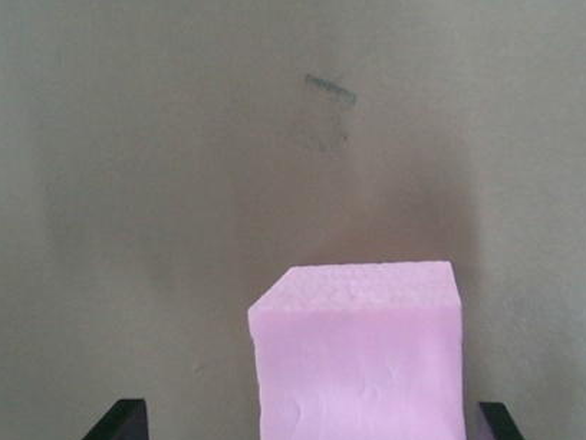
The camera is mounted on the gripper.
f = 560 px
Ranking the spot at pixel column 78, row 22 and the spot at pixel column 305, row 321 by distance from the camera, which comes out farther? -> The spot at pixel column 78, row 22.
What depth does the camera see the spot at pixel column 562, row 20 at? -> 17.8 cm.
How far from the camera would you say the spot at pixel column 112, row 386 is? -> 23.3 cm.
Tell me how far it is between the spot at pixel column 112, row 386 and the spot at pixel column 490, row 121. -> 18.0 cm.
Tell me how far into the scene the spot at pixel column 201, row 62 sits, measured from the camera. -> 20.7 cm.
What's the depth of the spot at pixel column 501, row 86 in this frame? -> 18.5 cm.
